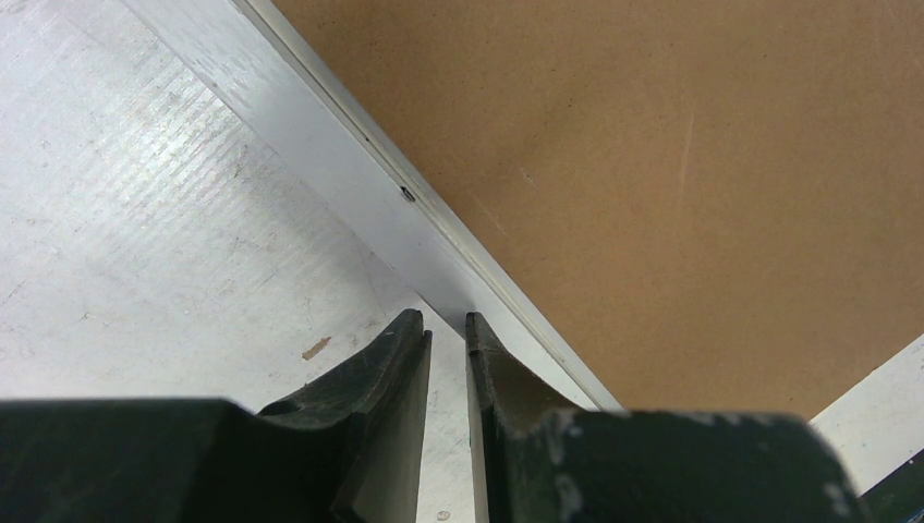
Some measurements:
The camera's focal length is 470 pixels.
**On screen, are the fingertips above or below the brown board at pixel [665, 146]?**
In the image, the fingertips are below the brown board at pixel [665, 146].

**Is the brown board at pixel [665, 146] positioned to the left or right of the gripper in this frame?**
That's right.

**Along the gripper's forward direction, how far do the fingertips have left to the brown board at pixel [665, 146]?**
Still 3.9 cm.

